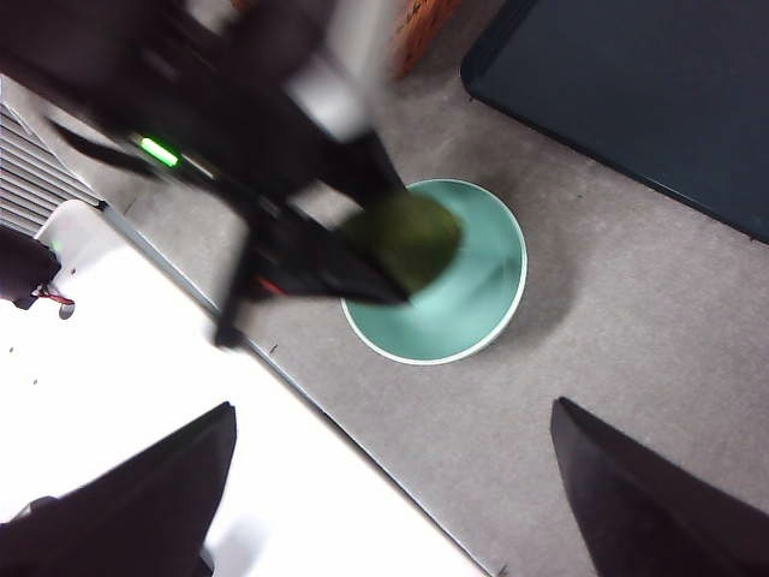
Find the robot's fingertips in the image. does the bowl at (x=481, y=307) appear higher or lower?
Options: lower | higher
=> higher
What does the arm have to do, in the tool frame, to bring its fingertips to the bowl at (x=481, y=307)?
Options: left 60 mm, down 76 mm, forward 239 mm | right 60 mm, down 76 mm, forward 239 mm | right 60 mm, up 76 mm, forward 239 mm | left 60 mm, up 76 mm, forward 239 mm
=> right 60 mm, down 76 mm, forward 239 mm
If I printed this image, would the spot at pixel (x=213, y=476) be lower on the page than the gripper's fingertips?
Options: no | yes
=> yes
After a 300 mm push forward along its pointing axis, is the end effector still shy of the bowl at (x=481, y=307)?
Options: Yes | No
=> No
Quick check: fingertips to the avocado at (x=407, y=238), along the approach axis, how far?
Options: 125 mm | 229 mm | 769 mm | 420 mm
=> 125 mm
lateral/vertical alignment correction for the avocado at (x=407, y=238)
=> right 5 mm, up 6 mm
